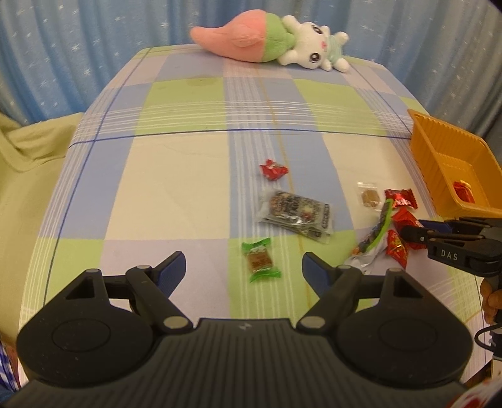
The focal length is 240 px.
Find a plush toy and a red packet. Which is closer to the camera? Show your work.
Plush toy: at (316, 48), depth ≈ 43.6 cm
Red packet: at (272, 170), depth ≈ 28.3 cm
Depths: 28.3 < 43.6
Answer: red packet
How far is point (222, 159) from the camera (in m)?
0.309
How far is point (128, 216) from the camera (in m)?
0.254
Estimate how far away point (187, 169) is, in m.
0.296
